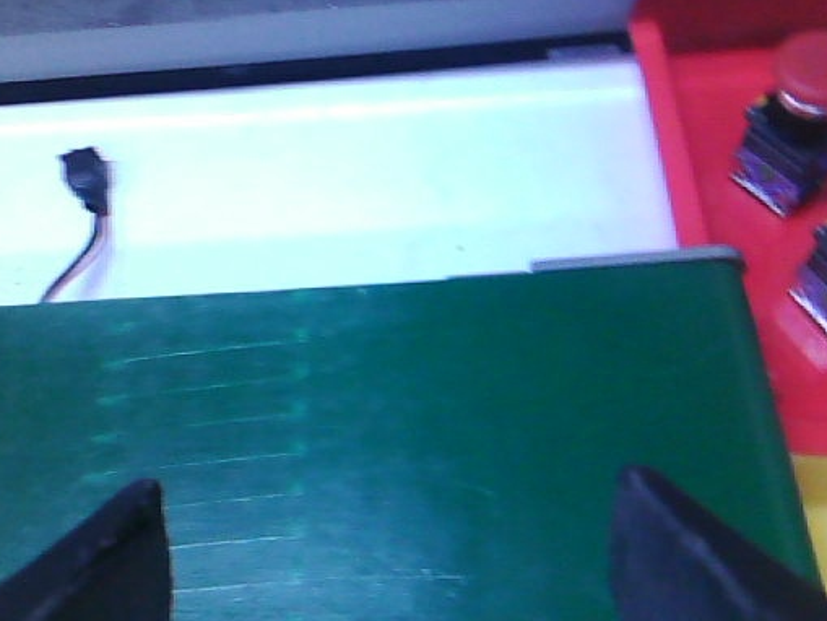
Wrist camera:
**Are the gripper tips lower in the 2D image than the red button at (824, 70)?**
Yes.

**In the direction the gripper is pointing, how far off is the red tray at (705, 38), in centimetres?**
34.7 cm.

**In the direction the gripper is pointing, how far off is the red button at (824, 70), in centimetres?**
24.3 cm.

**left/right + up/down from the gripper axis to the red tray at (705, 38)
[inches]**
6.4 in to the right, 2.3 in up.

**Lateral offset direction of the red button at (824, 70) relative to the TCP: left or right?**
Right.

